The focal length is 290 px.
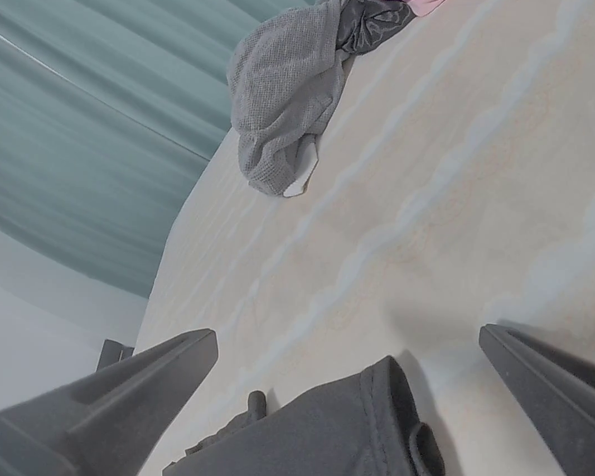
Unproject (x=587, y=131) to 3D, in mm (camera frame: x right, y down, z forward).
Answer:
(109, -36, 71)

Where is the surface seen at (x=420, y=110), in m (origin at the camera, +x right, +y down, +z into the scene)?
(0.079, -0.082, 0.165)

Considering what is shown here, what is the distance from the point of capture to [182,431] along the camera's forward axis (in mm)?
316

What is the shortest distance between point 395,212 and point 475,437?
0.372 ft

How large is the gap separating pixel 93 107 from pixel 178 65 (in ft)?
1.80

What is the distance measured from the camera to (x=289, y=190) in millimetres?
277

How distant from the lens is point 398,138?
0.573 feet

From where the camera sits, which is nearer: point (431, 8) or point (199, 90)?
point (431, 8)

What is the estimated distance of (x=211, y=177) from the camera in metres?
0.95

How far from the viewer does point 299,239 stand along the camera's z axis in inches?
9.37

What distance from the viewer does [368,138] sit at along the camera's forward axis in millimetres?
206

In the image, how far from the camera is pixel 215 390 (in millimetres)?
273

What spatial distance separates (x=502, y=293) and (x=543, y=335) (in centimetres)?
2.2

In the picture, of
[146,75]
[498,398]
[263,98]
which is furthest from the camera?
[146,75]

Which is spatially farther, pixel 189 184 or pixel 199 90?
pixel 189 184

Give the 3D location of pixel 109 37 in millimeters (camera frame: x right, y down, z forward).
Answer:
(-950, -906, 1078)

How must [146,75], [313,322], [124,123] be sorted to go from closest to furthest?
[313,322] < [146,75] < [124,123]

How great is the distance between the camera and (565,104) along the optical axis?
0.08 m

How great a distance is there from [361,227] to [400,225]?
0.103ft

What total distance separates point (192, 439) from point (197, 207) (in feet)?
2.37

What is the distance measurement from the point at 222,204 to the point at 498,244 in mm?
530

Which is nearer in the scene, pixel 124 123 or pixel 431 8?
pixel 431 8

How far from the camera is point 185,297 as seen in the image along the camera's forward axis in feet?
1.73
